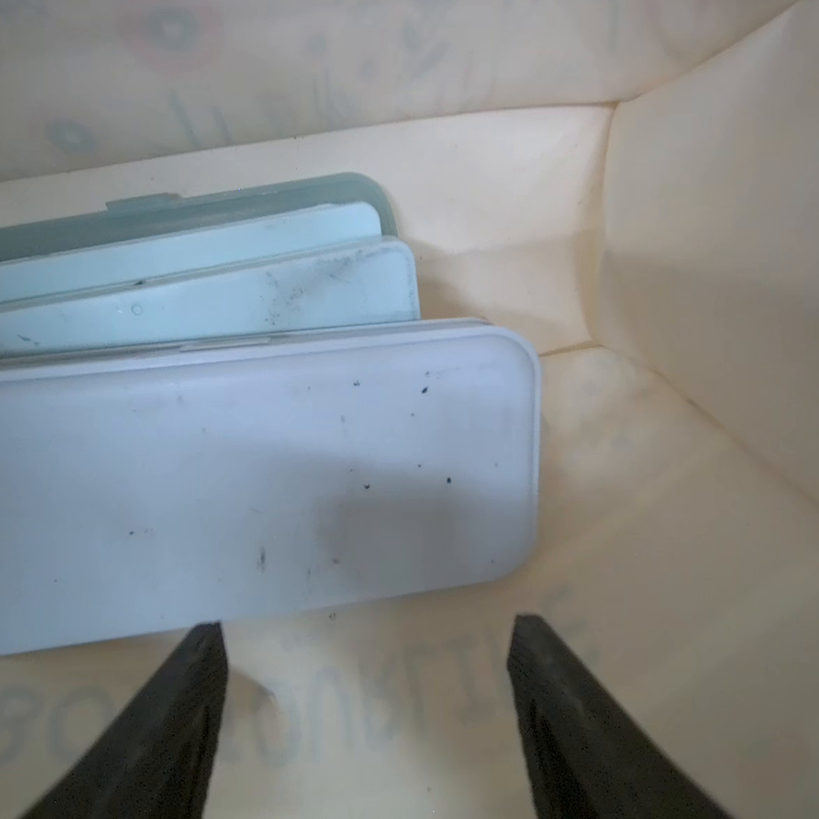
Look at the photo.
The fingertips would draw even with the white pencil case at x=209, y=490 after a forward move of sixty-four millimetres.
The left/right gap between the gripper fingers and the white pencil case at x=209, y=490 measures fifty-two millimetres to the left.
